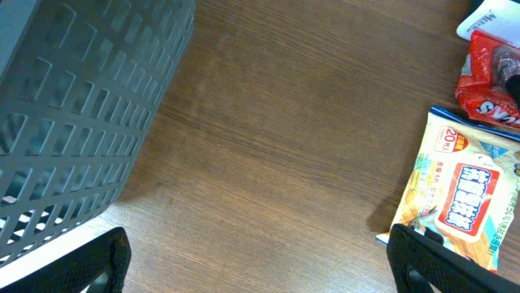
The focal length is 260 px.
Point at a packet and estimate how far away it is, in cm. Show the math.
Pixel: (488, 81)
Endpoints: (485, 120), (504, 41)
Apparent size = √((504 − 485)² + (120 − 41)²) = 81 px
Physical size ≈ 11.5 cm
Distance from the camera = focal length × physical size / apparent size = 260 × 11.5 / 81 = 36.9 cm
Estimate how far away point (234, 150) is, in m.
0.39
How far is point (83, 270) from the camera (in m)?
0.07
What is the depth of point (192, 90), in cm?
39.7
